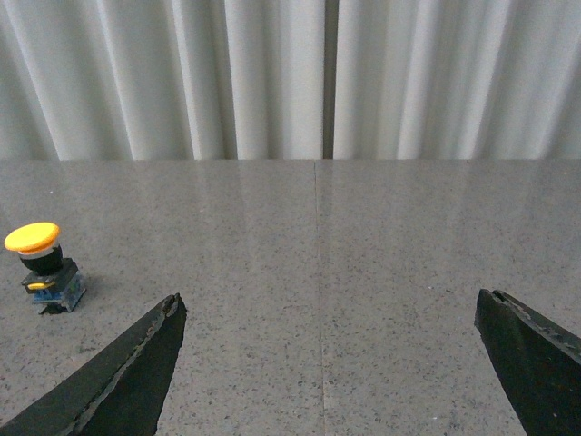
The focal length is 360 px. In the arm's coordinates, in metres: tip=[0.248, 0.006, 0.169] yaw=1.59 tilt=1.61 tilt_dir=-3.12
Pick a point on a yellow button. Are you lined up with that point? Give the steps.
Yellow button: pixel (41, 267)
Going straight down, the gripper lands: below the image
Gap right in the image ≈ -0.220 m
Gap up in the image ≈ 0.168 m
Image right, in the arm's axes = (cos(yaw), sin(yaw)) = (cos(1.59), sin(1.59)) = (-0.019, 1.000)
Image up, in the arm's axes = (-sin(yaw), cos(yaw)) = (-1.000, -0.019)
Move = gap right × image right + gap up × image up = -0.220 × (-0.019, 1.000) + 0.168 × (-1.000, -0.019) = (-0.164, -0.223) m
New position = tip + move = (0.248, 0.006) + (-0.164, -0.223) = (0.084, -0.217) m
Length of the move = √((-0.164)² + (-0.223)²) = 0.277 m
Lined up (within 0.02 m)? 0.277 ≥ 0.02, so no
